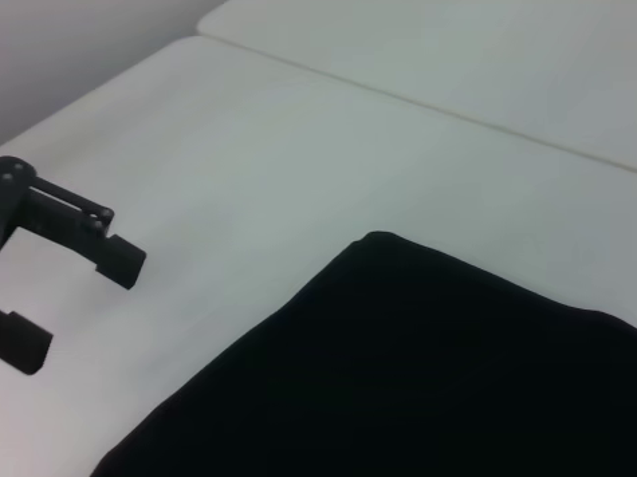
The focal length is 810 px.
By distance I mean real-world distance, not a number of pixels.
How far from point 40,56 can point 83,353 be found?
1.301 feet

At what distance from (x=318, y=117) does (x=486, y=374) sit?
295 millimetres

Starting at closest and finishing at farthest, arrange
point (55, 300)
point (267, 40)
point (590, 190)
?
1. point (590, 190)
2. point (55, 300)
3. point (267, 40)

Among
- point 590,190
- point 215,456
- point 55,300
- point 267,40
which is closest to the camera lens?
point 215,456

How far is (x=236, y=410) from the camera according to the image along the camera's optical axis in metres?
0.378

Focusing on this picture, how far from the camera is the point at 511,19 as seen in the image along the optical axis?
2.049ft

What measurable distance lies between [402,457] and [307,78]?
0.391m

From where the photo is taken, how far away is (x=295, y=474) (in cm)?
34.8

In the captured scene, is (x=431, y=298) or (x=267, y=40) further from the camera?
(x=267, y=40)

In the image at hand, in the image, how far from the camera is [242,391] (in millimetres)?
386

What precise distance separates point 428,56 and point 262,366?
325mm

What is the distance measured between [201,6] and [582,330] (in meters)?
0.614

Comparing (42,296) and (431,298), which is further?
(42,296)

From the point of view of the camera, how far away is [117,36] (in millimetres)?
815

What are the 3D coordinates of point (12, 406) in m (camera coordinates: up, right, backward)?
(-0.095, -0.173, -0.474)

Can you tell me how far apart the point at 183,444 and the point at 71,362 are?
141 millimetres

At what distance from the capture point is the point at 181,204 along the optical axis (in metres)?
0.580

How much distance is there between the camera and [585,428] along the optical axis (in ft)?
1.089

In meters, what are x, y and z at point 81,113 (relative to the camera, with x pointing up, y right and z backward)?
(0.113, -0.214, -0.752)

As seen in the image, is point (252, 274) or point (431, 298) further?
point (252, 274)

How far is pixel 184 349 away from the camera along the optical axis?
46.3cm

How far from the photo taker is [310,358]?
39.5cm

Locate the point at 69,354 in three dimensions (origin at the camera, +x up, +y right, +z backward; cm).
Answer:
(-6.9, -14.8, -49.3)
